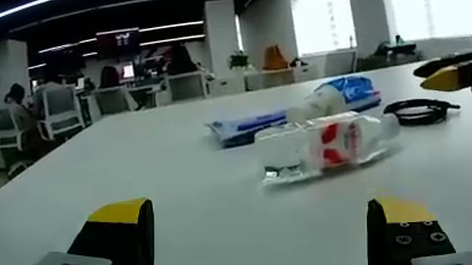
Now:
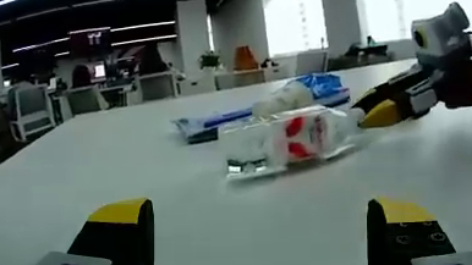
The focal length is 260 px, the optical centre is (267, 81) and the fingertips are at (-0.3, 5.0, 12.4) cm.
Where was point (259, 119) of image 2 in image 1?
[295, 125]
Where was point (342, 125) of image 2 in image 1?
[376, 131]
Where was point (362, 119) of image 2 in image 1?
[394, 124]
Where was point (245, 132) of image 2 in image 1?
[282, 138]
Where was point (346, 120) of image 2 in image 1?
[379, 126]
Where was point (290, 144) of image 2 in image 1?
[325, 150]
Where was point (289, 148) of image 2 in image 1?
[324, 154]
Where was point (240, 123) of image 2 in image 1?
[277, 129]
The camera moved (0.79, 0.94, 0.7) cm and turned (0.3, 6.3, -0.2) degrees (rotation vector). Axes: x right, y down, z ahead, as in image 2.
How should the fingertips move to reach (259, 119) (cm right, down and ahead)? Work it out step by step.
Match in image 1: (295, 125)
Lens distortion: small
Corrected for the turn = (295, 125) rotated by (-0.3, -6.3, 0.2) degrees = (266, 126)
Shift in x = 266 - 259 = 7 px, too small to triangulate
Depth by eye ≈ 28.3 cm
Right of the camera = (x - centre x) × depth / focal length = (259 - 267) × 28.3 / 260 = -0.9 cm
Down from the camera = (y - centre y) × depth / focal length = (119 - 81) × 28.3 / 260 = 4.1 cm
Offset = (right, down, depth) - fingertips = (-0.9, 4.1, 28.3) - (-0.3, 5.0, 12.4) = (-0.6, -0.9, 15.9) cm
If I closed now, would that point be between the fingertips? no
